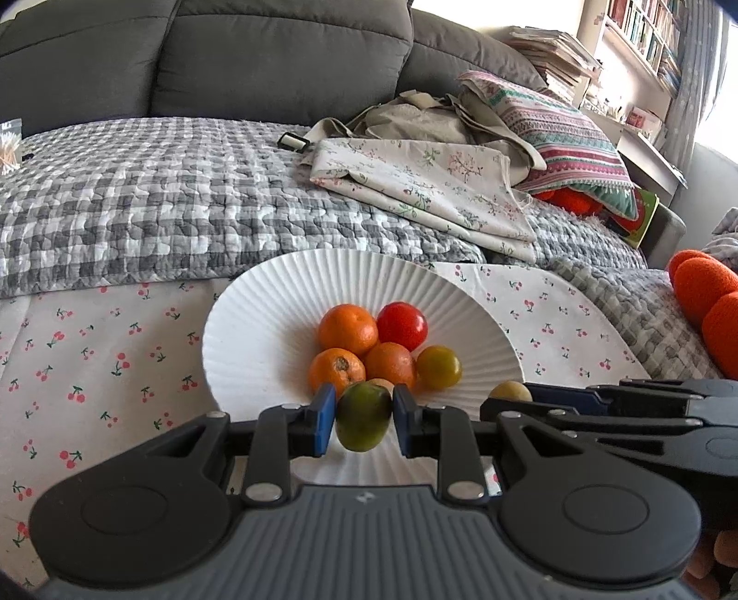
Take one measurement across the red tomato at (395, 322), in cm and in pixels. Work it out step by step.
Physical size ≈ 3.9 cm
Edges: (377, 317), (427, 333)
Size in pixels = √((427 − 377)² + (333 − 317)²) = 52 px
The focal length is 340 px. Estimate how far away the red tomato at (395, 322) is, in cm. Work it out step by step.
Distance = focal length × physical size / size in pixels = 340 × 3.9 / 52 = 25.5 cm
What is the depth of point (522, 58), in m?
0.826
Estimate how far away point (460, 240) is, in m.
0.391
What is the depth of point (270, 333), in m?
0.233
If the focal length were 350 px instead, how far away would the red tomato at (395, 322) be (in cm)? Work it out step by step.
Distance = focal length × physical size / size in pixels = 350 × 3.9 / 52 = 26.2 cm
